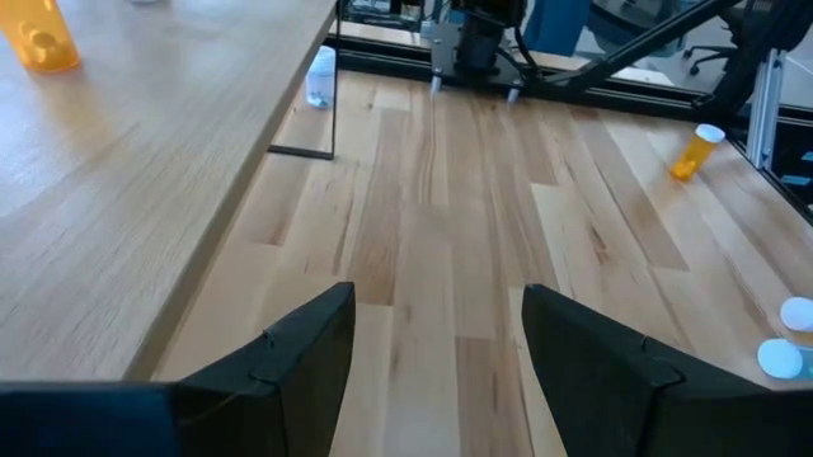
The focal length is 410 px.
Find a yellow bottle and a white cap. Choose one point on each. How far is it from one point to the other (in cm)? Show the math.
Yellow bottle: at (709, 135), depth ≈ 43.5 cm
White cap: at (778, 354), depth ≈ 29.0 cm
Offset across the image ≈ 19.9 cm
Depth offset = 43.5 − 29.0 = 14.5 cm
Total distance = √(offset across the image² + depth offset²) = √(19.9² + 14.5²) = 24.6 cm
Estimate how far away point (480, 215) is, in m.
0.379
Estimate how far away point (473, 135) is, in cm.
47.9
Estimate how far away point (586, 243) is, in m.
0.371
